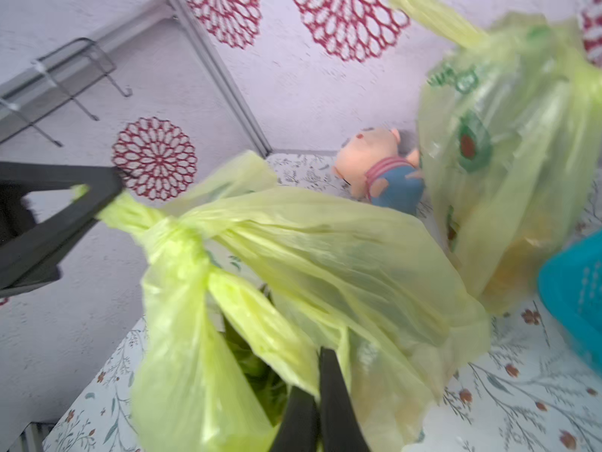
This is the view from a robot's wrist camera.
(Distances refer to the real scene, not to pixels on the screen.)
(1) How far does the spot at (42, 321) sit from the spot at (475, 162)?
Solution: approx 727 mm
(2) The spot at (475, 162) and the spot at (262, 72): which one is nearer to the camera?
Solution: It looks like the spot at (475, 162) is nearer.
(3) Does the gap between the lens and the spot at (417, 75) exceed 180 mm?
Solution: Yes
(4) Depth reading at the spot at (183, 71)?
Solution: I'd estimate 595 mm.
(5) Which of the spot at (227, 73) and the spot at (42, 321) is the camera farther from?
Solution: The spot at (227, 73) is further.
